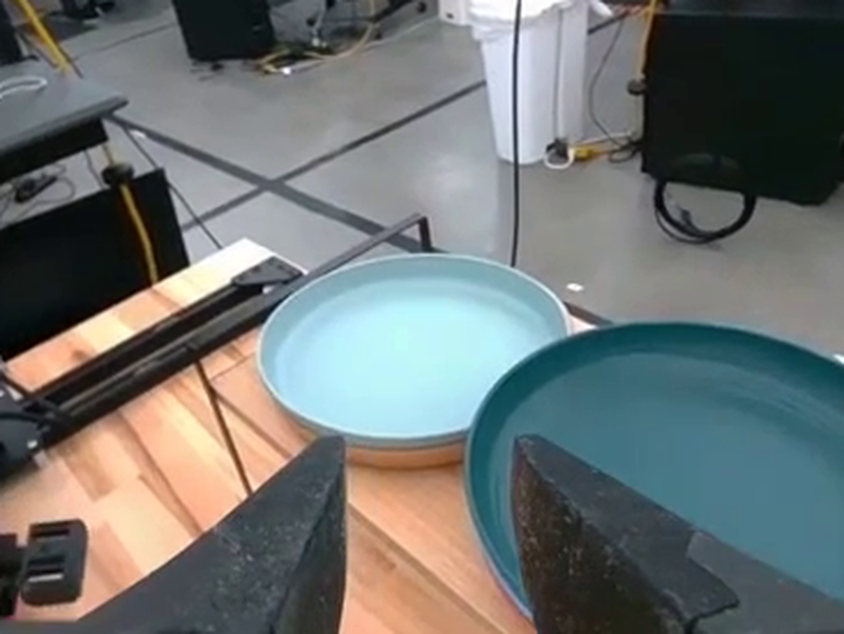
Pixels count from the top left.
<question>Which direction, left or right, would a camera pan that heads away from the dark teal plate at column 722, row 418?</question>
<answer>left</answer>
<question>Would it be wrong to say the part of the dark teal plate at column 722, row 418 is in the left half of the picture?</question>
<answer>yes</answer>
